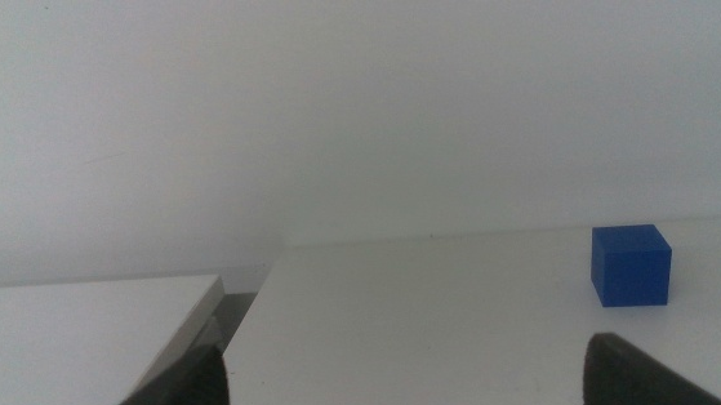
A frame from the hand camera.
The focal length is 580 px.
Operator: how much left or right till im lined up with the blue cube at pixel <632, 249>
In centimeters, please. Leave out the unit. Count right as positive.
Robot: +19.2
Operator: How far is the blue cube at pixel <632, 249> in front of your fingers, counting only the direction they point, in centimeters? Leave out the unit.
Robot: 32.6
